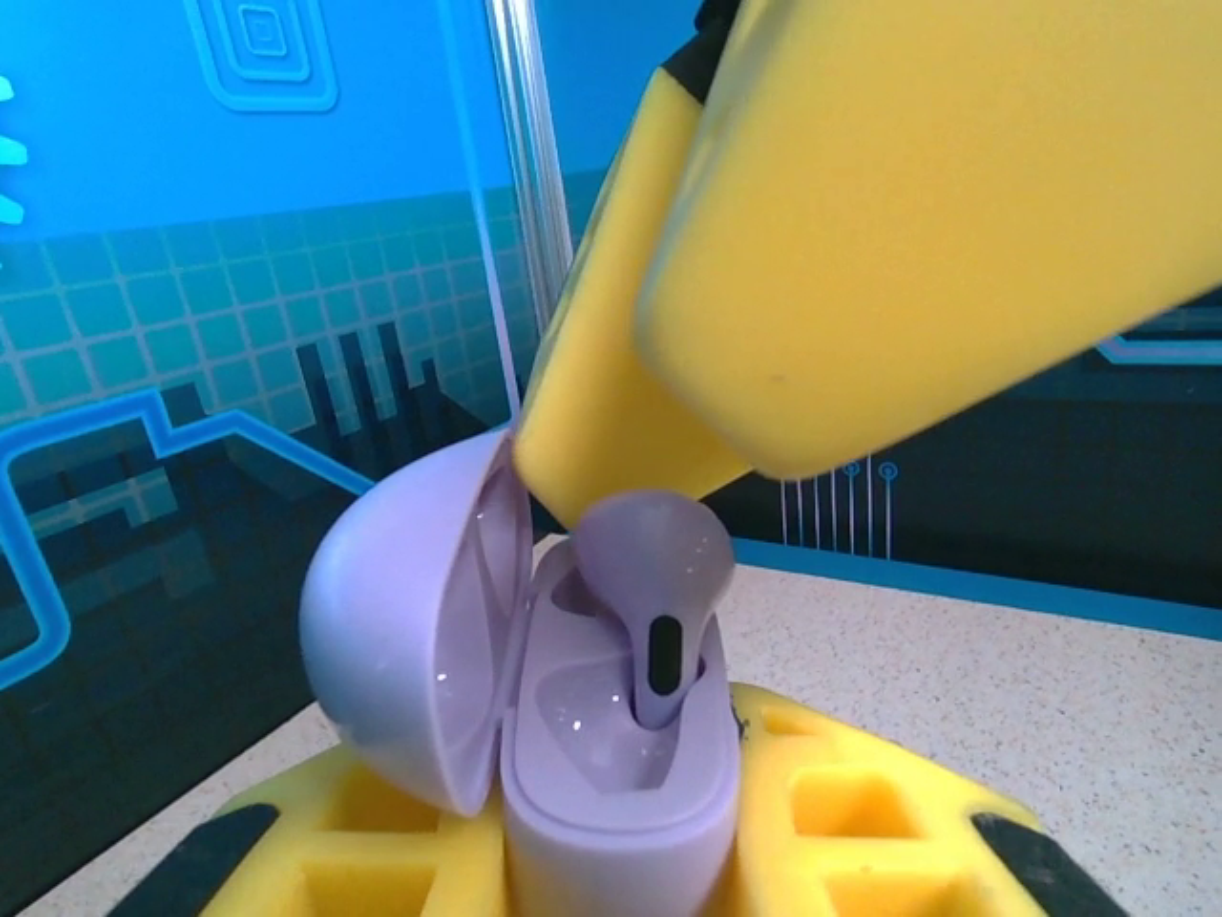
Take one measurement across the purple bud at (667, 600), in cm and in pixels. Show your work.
True size ≈ 1.2 cm
Edges: (620, 619), (733, 576)
Size in the image = √((733 − 620)² + (619 − 576)²) = 121 px
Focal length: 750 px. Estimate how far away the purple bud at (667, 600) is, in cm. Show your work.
Distance = focal length × true size / size in the image = 750 × 1.2 / 121 = 7.4 cm
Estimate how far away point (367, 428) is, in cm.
67.9
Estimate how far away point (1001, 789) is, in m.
0.456
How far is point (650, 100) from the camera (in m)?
0.096
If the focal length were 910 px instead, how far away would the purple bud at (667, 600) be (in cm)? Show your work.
Distance = focal length × true size / size in the image = 910 × 1.2 / 121 = 9.0 cm
